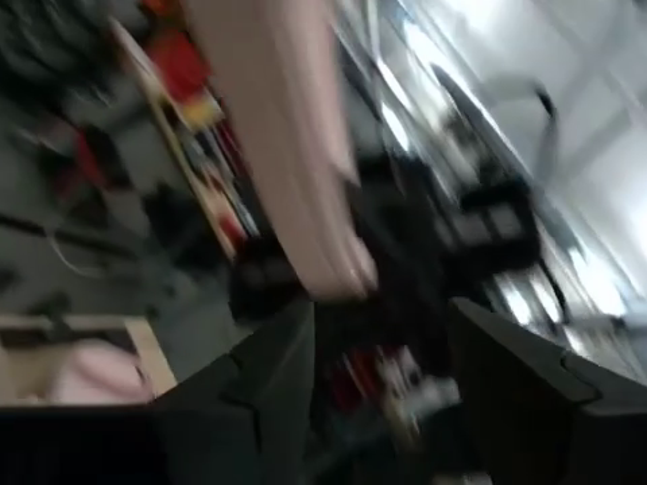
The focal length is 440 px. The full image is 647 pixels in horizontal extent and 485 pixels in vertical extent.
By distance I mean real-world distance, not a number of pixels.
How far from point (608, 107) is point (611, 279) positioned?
1457 mm

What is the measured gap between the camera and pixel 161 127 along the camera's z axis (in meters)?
2.10

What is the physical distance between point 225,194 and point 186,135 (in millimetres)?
373

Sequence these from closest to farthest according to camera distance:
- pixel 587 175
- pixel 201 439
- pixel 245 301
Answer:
1. pixel 201 439
2. pixel 245 301
3. pixel 587 175

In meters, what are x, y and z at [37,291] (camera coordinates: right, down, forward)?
(-1.204, 0.208, 1.877)

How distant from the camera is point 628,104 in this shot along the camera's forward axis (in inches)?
100.01

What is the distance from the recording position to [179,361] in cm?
260.7

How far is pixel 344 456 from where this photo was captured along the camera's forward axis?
2.97m

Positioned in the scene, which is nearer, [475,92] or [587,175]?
[587,175]

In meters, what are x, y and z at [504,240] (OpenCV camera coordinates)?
(0.096, -0.001, 0.225)

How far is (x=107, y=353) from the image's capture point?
2.005 ft

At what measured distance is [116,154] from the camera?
2.57 meters

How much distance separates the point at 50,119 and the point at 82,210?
67.1cm

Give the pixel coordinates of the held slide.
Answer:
(286, 160)

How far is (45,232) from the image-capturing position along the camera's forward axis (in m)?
2.14

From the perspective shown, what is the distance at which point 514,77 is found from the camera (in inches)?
137.60

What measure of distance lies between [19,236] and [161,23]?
4.469 feet

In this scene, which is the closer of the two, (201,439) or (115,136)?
(201,439)
